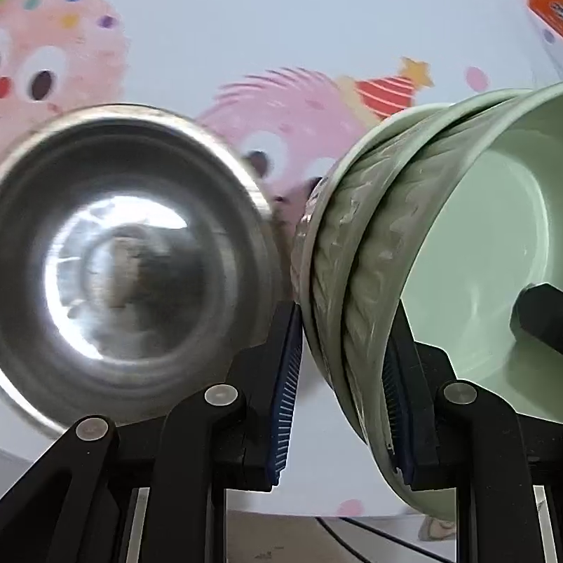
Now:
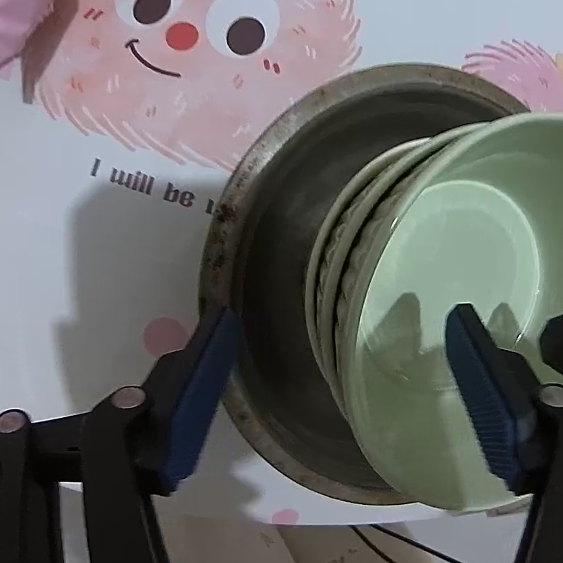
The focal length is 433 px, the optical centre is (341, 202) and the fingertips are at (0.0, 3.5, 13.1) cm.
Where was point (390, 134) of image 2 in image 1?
[114, 159]
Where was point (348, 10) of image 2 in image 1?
[121, 58]
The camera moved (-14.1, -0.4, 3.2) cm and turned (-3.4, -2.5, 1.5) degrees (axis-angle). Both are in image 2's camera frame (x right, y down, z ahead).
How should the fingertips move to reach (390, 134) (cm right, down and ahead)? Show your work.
Same point in image 1: (114, 159)
Lens distortion: too large to triangulate
Depth ≈ 18.1 cm
Right of the camera = (x - centre x) × depth / focal length = (390 - 341) × 18.1 / 433 = 2.0 cm
Down from the camera = (y - centre y) × depth / focal length = (134 - 202) × 18.1 / 433 = -2.8 cm
Offset = (right, down, depth) - fingertips = (2.0, -2.8, 18.1) - (0.0, 3.5, 13.1) = (2.0, -6.3, 5.0) cm
Between the fingers? no
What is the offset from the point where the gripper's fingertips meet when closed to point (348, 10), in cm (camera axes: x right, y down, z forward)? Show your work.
Same point in image 1: (121, 58)
Lens distortion: too large to triangulate
Depth ≈ 21.5 cm
Right of the camera ≈ 0.3 cm
Down from the camera ≈ -10.2 cm
Offset = (right, down, depth) - fingertips = (0.3, -10.2, 21.5) - (0.0, 3.5, 13.1) = (0.3, -13.7, 8.4) cm
Between the fingers? no
